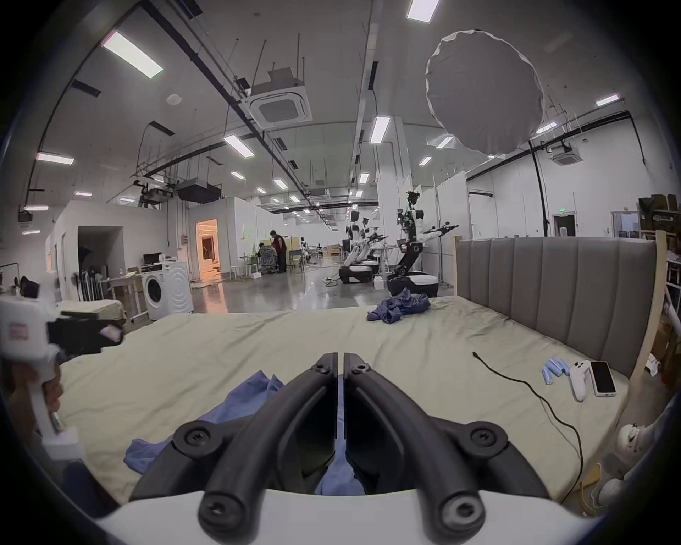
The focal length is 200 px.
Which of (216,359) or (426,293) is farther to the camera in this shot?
(426,293)

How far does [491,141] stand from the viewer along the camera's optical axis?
83.6cm

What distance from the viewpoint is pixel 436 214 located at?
342.3 centimetres

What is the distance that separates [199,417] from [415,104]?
7.881 m

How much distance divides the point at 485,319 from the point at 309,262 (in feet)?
23.887

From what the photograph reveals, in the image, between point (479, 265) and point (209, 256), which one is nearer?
point (479, 265)

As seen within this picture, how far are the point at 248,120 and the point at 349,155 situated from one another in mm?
5420

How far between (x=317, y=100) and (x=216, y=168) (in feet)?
16.790

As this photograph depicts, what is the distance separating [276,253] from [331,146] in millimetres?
4841

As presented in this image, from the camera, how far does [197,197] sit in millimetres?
6090

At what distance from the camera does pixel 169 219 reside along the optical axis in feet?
19.597

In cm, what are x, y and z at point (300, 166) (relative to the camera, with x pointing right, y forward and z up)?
(-180.4, 825.6, 483.9)

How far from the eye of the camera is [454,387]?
0.386m

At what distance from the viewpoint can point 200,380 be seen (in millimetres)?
444

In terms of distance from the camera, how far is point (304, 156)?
7.640 meters

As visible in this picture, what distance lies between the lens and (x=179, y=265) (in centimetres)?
244.9

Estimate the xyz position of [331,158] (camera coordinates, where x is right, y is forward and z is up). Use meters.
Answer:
(-0.387, 7.916, 5.009)

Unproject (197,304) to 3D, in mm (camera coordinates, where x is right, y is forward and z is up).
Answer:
(-2888, 3393, -650)

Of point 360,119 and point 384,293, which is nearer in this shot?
point 384,293

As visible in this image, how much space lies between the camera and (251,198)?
8.173 metres

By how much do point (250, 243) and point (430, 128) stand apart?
873.8 centimetres

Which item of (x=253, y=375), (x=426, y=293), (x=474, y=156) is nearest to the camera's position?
(x=253, y=375)

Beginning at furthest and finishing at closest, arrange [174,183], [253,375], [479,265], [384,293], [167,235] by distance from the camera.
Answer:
[167,235] > [174,183] > [384,293] > [479,265] > [253,375]
